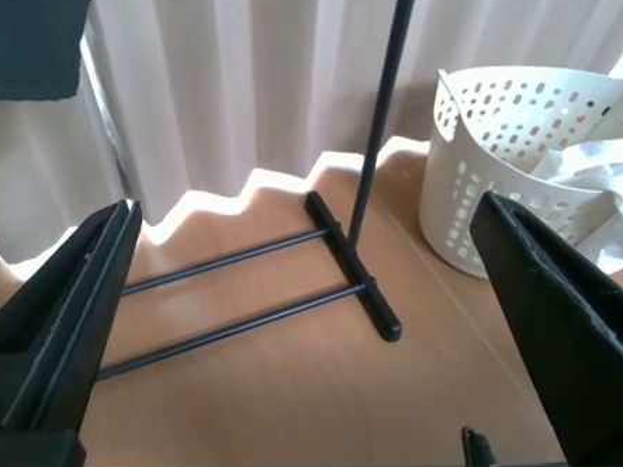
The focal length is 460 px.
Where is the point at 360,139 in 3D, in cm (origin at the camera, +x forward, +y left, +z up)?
(122.7, -12.5, 24.5)

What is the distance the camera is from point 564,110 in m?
1.069

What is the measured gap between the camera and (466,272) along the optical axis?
1.042 m

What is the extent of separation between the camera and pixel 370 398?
2.789 feet

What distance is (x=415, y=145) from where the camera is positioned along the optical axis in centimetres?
133.2

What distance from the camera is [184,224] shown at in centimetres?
109.5

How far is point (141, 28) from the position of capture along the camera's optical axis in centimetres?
75.4

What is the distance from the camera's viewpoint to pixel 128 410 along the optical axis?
0.797 metres

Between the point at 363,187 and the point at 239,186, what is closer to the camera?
the point at 363,187

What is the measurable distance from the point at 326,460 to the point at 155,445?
290 millimetres

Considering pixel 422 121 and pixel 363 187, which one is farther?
pixel 422 121

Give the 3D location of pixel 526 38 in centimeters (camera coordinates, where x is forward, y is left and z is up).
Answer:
(120.8, -53.6, 49.0)

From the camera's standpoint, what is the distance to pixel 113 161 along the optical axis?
34.47 inches

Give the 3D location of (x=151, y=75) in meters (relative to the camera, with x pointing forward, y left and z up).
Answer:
(0.819, 0.294, 0.289)

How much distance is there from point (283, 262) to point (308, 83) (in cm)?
38.8

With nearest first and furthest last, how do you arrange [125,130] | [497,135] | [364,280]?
[125,130]
[364,280]
[497,135]

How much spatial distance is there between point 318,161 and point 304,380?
2.000ft

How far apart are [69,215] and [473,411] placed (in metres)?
0.902

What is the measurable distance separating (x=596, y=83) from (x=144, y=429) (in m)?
1.122

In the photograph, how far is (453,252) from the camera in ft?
3.355

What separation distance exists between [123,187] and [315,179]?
50.0 cm

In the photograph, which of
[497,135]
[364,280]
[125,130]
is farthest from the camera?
[497,135]

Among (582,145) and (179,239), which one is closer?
(582,145)
